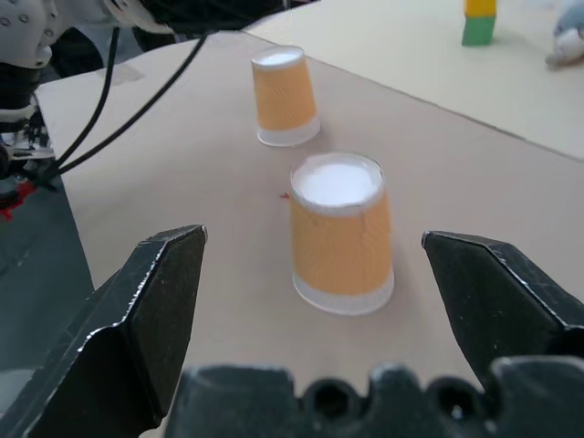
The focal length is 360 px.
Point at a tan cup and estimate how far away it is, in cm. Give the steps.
Pixel: (288, 122)
Endpoints: (282, 46), (290, 145)
Size in pixels = √((290 - 282)² + (145 - 46)²) = 99 px
Real size ≈ 10.1 cm
Depth = focal length × real size / size in pixels = 360 × 10.1 / 99 = 36.7 cm
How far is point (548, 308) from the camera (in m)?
0.060
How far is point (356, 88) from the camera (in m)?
0.476
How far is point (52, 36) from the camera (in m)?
0.251
